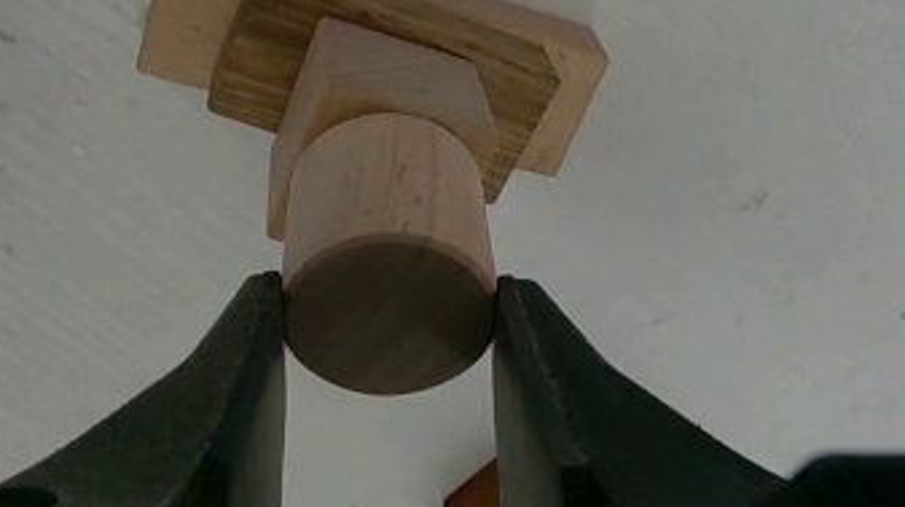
- If I tell someone standing where the camera is to look right of the darker plank at x=516, y=65 to find the small pale block at x=369, y=89, is that correct advice?
- No
- To shift a digital zoom from framing the pale-tan base plank at x=194, y=12 to framing the wooden cylinder at x=390, y=264, which horizontal direction must the view pan in the image, left or right?
- Right
- Trimming the image upward from its lower edge, which of the wooden cylinder at x=390, y=264 or the pale-tan base plank at x=194, y=12 is the last to be trimmed off?
- The pale-tan base plank
- If I exchange the positions of the darker plank at x=516, y=65 and the pale-tan base plank at x=194, y=12, which way does the darker plank at x=516, y=65 travel in this photo, left or right?
- Left
